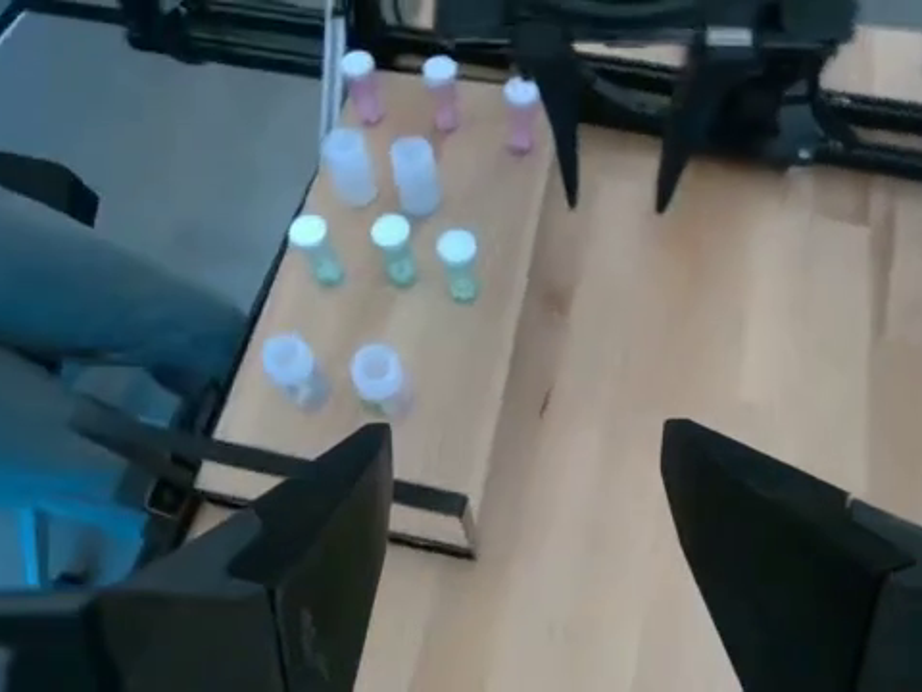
Question: How far ahead, along the approach direction, is the small bottle at (390,229) from the gripper fingers, in millimeters?
Answer: 343 millimeters more.

Question: How far does the small bottle at (390,229) sit to either side of the jaws, in millimeters?
Answer: I'd say 77 millimeters left.

